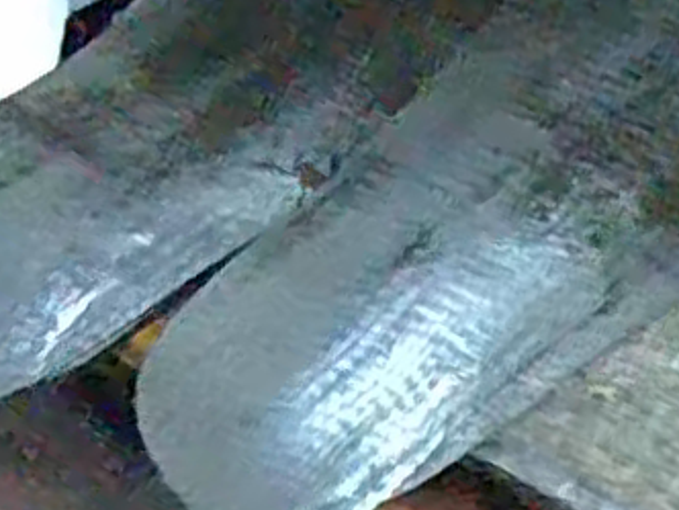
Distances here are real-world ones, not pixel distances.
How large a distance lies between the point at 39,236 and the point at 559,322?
17.0 centimetres

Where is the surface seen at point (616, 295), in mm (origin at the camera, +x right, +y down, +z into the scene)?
(94, 14, 408)

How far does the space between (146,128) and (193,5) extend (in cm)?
6.2

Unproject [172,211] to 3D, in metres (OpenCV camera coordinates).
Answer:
(-0.054, -0.014, 0.415)

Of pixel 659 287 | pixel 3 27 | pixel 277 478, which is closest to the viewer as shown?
pixel 277 478

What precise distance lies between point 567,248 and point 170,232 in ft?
0.430

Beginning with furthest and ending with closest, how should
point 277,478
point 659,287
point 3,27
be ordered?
point 3,27
point 659,287
point 277,478

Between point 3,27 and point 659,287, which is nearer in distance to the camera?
point 659,287

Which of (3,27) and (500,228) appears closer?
(500,228)

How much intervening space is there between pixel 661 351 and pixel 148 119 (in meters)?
0.192

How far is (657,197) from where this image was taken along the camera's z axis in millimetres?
411

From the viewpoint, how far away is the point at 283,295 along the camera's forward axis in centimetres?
40.1

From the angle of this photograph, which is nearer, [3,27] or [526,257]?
[526,257]

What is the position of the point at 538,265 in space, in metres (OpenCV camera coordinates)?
(0.066, 0.003, 0.398)

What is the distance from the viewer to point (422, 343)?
1.280 feet

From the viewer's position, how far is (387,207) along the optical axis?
1.336 ft

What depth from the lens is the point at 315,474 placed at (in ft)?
1.232

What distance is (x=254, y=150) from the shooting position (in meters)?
0.423

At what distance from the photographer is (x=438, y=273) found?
1.302 feet

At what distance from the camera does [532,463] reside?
1.315ft

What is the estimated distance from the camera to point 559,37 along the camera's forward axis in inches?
17.04

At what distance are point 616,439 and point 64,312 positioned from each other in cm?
18.4

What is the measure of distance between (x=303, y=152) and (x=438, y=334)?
0.081 metres
